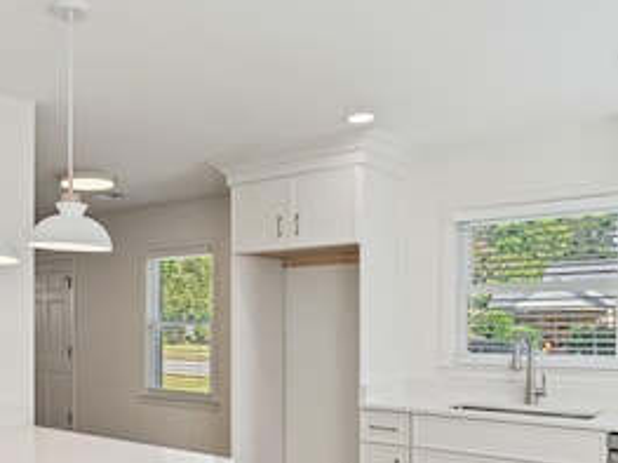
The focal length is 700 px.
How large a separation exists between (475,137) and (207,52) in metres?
2.08

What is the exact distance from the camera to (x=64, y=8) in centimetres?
240

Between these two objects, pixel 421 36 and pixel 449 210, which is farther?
pixel 449 210

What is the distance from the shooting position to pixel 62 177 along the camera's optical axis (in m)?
5.03

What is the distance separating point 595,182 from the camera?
4.21 m

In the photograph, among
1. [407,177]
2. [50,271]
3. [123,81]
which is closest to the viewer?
[123,81]

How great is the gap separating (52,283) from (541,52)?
5133 millimetres

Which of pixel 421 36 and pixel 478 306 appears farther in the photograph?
pixel 478 306

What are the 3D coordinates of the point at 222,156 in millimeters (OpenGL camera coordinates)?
(-581, 470, -4556)

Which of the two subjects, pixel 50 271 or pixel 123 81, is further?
pixel 50 271

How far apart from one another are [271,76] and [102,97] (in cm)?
83

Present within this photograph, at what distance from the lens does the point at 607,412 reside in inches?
153

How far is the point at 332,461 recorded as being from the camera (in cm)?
496

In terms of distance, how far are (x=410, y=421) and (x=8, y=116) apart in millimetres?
2692

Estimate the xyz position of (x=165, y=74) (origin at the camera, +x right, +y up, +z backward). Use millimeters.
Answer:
(-641, 678, -3099)

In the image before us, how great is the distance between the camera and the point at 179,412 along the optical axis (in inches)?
228

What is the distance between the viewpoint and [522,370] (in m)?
4.29

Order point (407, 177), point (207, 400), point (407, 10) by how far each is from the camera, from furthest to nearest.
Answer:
point (207, 400), point (407, 177), point (407, 10)

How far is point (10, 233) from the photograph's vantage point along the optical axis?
3.12 meters

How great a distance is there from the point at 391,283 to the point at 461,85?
4.79ft

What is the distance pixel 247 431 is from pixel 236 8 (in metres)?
3.10

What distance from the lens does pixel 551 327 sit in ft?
14.1

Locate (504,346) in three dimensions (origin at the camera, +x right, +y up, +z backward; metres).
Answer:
(1.14, -0.72, -4.41)
